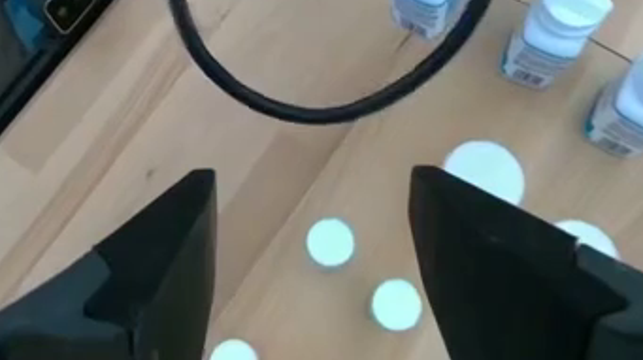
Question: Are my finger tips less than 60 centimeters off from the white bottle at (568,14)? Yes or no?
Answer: Yes.

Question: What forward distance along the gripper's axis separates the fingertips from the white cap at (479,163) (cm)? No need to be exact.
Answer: 22 centimeters.

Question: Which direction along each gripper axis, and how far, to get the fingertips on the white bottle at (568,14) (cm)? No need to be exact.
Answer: 17 centimeters right, then 2 centimeters down, then 25 centimeters forward.

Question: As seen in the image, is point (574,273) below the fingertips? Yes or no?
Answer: Yes.

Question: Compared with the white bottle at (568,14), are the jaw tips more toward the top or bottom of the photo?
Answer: Bottom.

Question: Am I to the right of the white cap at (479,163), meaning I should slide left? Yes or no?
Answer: No.

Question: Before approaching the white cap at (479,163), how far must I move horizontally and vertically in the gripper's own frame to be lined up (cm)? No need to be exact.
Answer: 11 centimeters right, then 10 centimeters down.

